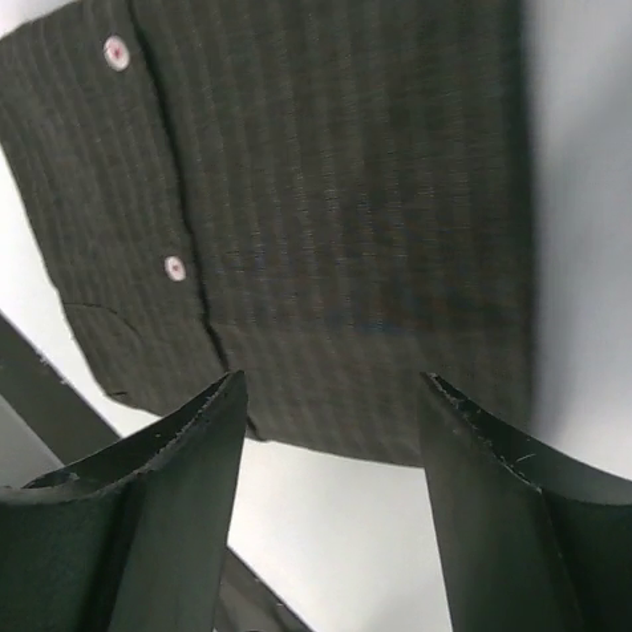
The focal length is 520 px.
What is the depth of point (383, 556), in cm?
29.9
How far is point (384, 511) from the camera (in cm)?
28.3
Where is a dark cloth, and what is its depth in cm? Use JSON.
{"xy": [321, 152], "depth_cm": 19.4}
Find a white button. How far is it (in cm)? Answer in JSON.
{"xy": [114, 49], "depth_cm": 21.9}
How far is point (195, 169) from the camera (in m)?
0.223
